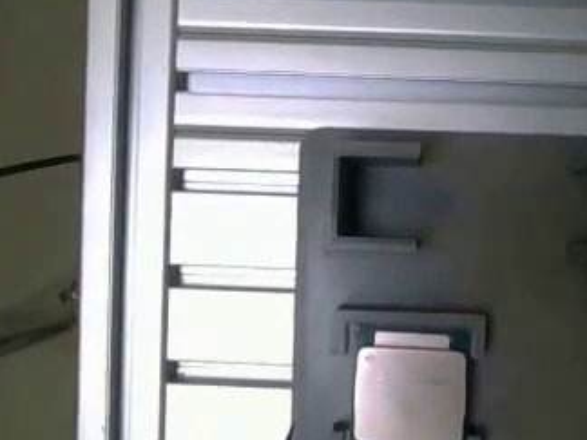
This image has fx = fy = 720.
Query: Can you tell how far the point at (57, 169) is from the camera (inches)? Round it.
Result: approx. 47 inches
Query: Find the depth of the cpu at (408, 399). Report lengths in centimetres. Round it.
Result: approx. 27 centimetres
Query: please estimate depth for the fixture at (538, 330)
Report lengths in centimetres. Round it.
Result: approx. 27 centimetres
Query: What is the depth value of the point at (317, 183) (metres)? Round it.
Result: approx. 0.29 metres
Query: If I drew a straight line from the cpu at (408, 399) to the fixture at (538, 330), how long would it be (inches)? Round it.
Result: approx. 2 inches
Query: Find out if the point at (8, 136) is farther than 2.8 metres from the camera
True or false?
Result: false
